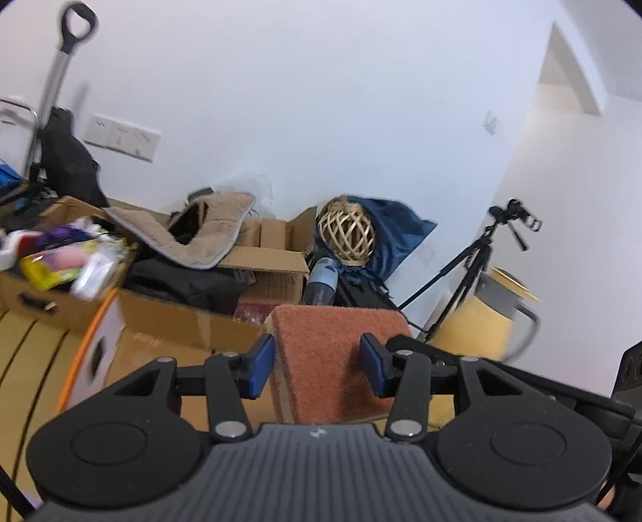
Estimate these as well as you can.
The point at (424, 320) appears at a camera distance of 141.3 cm.
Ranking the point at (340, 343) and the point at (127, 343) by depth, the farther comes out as the point at (127, 343).
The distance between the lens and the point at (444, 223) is 119.9 cm.
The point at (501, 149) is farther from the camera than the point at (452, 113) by 15.7 cm.
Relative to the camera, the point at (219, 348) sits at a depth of 43.3 cm.
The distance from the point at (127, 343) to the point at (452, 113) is 124.3 cm.
